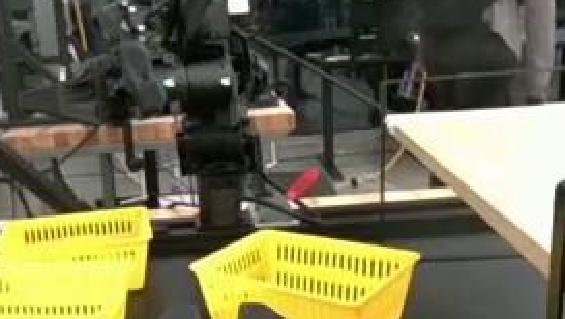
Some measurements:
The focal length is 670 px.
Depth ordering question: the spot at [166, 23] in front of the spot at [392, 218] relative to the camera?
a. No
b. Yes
b
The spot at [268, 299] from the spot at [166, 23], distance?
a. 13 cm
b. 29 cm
b
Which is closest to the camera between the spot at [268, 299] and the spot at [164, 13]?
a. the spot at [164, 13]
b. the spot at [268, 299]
b
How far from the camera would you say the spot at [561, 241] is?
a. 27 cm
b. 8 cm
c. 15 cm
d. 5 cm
a
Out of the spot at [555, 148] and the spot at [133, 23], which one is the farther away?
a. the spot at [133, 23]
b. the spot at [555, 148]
a
